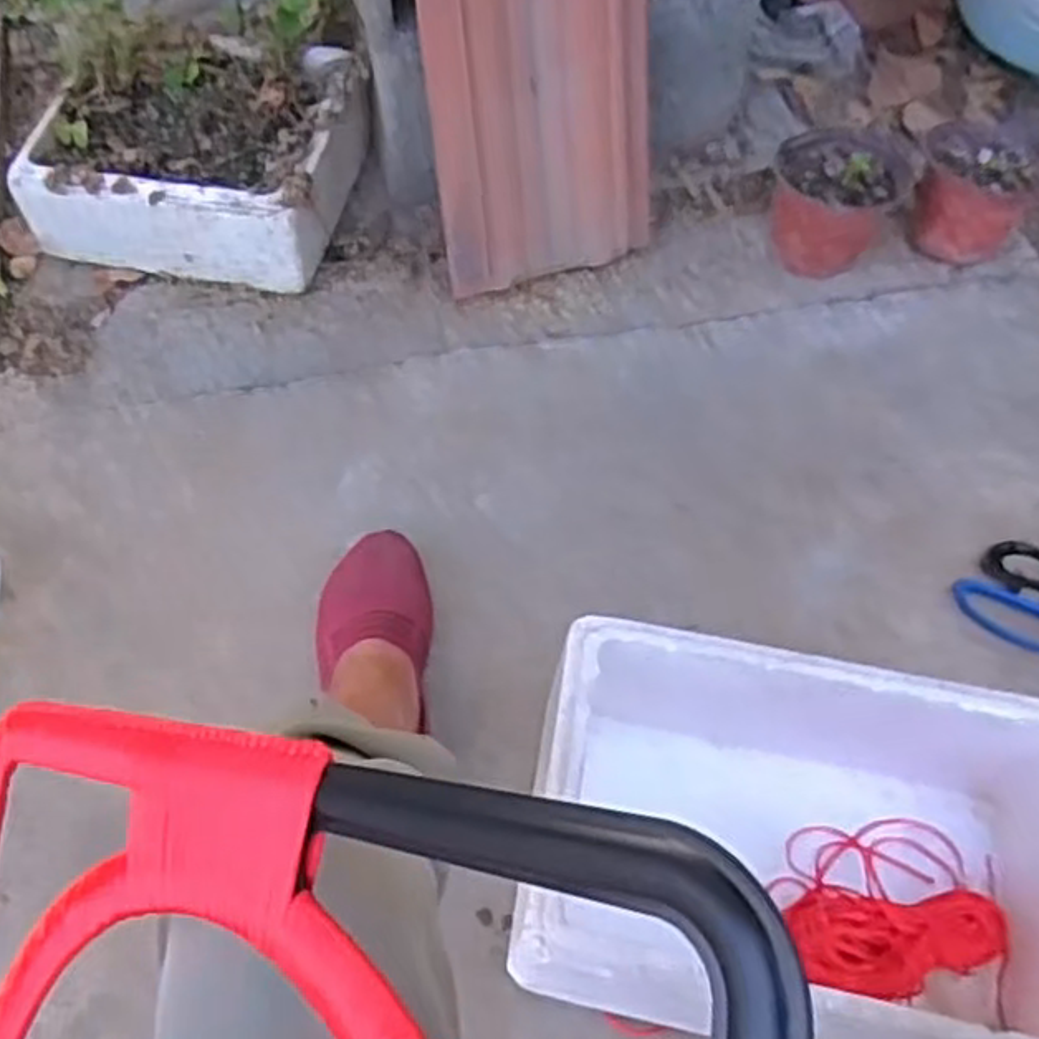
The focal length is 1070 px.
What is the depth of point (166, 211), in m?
1.04
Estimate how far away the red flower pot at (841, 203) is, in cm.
104.6
